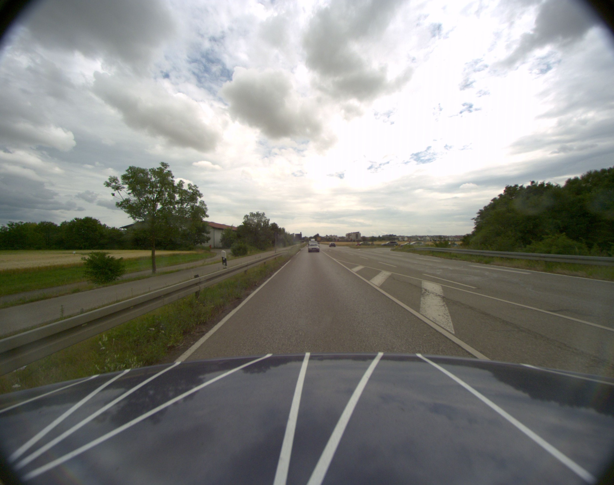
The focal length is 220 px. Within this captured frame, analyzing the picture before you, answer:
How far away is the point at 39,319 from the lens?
5.37 metres

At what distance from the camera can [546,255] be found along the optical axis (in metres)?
11.6

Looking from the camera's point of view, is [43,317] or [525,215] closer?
[43,317]

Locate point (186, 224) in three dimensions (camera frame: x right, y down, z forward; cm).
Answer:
(-794, -134, 1403)

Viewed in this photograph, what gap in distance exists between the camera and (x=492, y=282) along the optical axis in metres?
7.73

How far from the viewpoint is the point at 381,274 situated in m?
10.5

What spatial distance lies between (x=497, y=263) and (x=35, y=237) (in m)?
88.1

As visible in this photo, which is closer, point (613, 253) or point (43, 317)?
point (43, 317)

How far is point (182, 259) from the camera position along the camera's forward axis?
28884 mm

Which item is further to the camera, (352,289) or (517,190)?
(517,190)

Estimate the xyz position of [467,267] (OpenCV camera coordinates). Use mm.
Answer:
(8866, 1261, 12028)

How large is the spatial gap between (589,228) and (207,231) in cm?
5957

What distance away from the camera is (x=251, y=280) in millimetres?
8362

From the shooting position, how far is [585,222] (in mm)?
17564

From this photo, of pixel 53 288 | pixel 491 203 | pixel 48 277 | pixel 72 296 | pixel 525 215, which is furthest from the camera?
pixel 491 203

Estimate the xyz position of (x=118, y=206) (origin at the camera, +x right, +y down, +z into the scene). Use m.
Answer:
(-10.89, -2.22, 12.38)

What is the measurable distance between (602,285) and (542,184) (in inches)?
1203

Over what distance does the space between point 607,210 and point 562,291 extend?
20.6 meters

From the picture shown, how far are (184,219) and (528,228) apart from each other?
2564 cm

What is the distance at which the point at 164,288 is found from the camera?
893 cm

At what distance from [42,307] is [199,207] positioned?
31.7 feet

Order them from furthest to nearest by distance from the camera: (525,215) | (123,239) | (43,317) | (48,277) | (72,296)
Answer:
(123,239)
(525,215)
(48,277)
(72,296)
(43,317)

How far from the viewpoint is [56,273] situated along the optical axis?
656 inches
